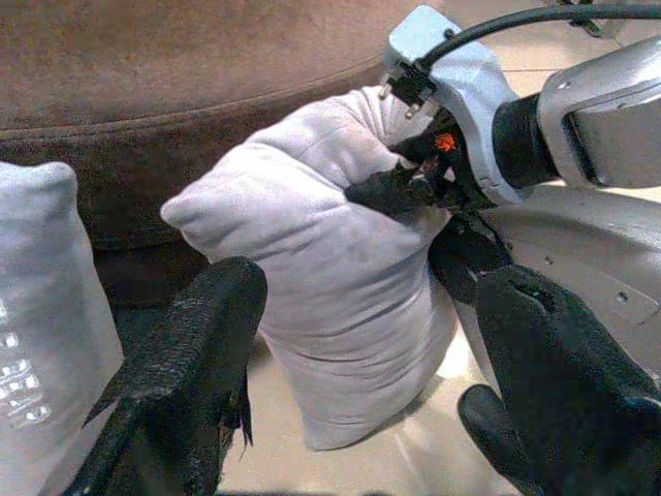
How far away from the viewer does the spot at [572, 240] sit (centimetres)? Approximately 27.8 cm.
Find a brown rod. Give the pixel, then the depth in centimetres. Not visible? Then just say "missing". missing
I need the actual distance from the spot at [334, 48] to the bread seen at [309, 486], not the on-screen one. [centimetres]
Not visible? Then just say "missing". missing
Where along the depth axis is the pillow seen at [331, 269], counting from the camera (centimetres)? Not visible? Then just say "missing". Around 29.9 cm.
